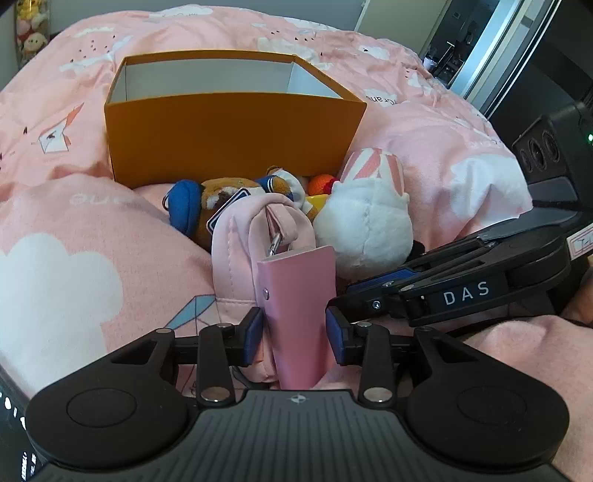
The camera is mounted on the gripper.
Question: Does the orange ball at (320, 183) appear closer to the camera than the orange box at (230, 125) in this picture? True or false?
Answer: false

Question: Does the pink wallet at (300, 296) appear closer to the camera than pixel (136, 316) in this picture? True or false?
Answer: false

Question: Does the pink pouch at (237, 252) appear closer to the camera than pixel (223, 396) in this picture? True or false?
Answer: false

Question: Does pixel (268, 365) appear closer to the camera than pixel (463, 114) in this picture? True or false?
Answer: true

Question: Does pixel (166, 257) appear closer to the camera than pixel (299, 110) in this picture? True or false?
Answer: true

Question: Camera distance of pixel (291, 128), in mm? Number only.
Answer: 294

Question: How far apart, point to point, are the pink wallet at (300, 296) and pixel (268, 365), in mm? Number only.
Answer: 41

